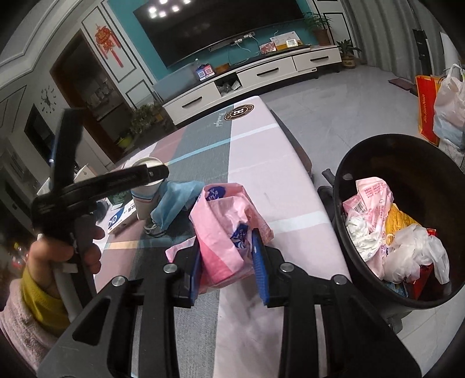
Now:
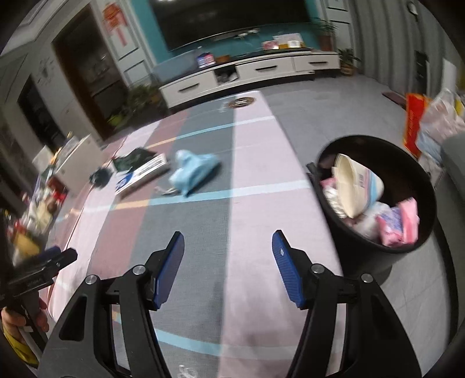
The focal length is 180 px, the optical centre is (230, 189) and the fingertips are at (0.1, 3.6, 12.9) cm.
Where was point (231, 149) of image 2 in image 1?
[227, 173]
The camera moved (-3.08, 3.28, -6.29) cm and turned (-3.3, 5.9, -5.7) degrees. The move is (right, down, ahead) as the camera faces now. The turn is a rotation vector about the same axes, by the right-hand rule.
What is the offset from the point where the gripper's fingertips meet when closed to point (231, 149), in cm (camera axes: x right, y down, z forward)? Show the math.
Same point in image 1: (227, 173)
Lens distortion: small
Corrected for the turn = (227, 173) rotated by (3.3, -5.9, 5.7) degrees = (210, 161)
Shift in x = 210 − 231 = -21 px
Pixels from centre = 210 − 230 = -20 px
Depth = (focal length × move right − pixels from centre × move ahead) ÷ shift = (180 × (-3.08) − (-20) × (-6.29)) ÷ (-21) = (-554.4 − 125.8) ÷ (-21) = -680.2 ÷ (-21) = 32.4 cm
Right of the camera = (x − centre x) × depth ÷ focal length = (231 − 230) × 32.4 ÷ 180 = 0.2 cm
Down from the camera = (y − centre y) × depth ÷ focal length = (149 − 189) × 32.4 ÷ 180 = -7.2 cm
From the fingertips = (right, down, depth) − fingertips = (0.2, -7.2, 32.4) − (0.1, 3.6, 12.9) = (0.1, -10.8, 19.5) cm
Between the fingers? no
